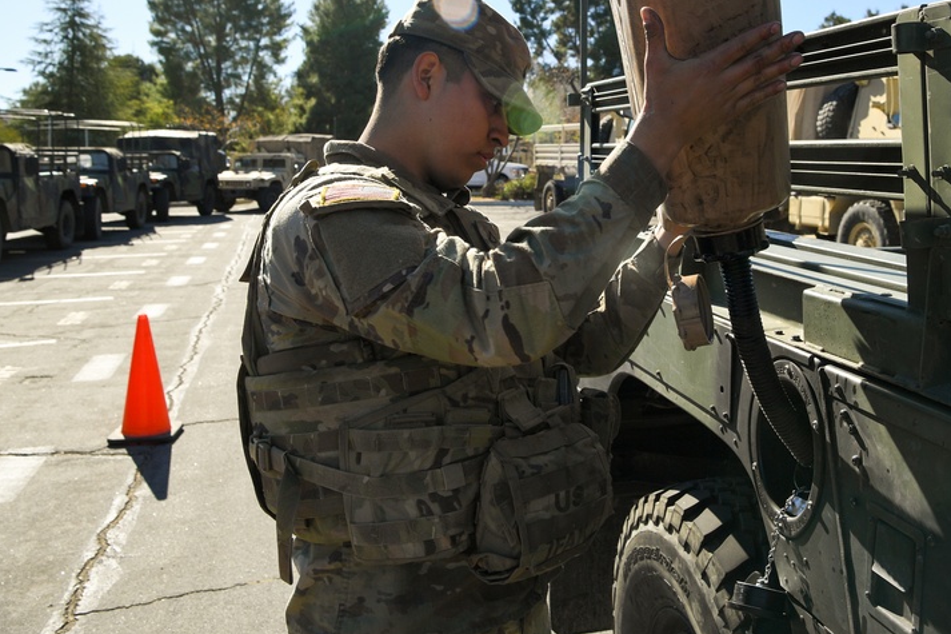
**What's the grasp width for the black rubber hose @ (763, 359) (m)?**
0.035 metres.

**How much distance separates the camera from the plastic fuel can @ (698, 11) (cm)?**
127.7 centimetres.

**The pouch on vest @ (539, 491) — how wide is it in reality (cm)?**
16.1 centimetres.

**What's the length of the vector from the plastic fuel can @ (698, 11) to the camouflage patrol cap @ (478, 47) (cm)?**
33.1 centimetres.

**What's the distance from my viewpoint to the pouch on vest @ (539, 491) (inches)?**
56.1 inches.

